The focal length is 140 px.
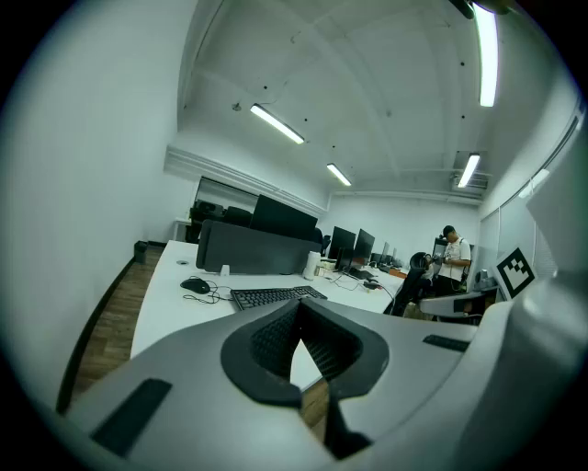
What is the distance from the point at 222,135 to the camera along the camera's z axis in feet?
8.970

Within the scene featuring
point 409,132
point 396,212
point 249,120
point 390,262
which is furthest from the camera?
point 396,212

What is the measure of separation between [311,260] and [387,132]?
336.7 cm

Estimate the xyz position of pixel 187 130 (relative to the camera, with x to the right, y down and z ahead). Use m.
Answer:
(-2.405, -2.253, 2.208)

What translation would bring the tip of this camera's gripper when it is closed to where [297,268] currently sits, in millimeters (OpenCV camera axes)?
(0, 214, 877)

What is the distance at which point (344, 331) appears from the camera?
6.3 centimetres

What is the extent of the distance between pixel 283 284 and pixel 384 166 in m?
4.464

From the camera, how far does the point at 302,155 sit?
403.3 cm

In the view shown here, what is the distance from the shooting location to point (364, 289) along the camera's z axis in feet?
3.153

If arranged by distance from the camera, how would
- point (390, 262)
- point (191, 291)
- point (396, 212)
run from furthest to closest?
point (396, 212) → point (390, 262) → point (191, 291)

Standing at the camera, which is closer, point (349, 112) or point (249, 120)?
point (349, 112)

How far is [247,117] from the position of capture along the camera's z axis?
271.1 centimetres

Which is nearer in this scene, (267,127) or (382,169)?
(267,127)

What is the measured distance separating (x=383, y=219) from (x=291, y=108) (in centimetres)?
398.0

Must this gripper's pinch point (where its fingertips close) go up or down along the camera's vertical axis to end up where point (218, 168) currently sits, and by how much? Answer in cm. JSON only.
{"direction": "up", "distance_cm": 154.5}

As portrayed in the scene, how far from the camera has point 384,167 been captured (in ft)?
11.665

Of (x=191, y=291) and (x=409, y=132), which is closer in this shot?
(x=191, y=291)

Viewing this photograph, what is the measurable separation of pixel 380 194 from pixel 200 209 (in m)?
5.025

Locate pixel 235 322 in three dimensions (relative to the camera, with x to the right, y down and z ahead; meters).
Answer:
(-0.034, 0.052, 0.067)

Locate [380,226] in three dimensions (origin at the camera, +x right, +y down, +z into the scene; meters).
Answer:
(2.667, -0.145, 3.985)

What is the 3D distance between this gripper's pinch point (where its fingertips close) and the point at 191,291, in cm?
51.3

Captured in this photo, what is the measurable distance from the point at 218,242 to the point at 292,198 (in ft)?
13.182

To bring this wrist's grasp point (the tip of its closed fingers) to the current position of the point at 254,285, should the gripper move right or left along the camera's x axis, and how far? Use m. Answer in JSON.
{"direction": "left", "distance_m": 0.208}

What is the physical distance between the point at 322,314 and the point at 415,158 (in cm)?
446.8

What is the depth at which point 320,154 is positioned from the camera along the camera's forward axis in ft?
12.610

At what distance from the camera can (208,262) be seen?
58.2 centimetres

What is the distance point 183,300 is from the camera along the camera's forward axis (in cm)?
34.2
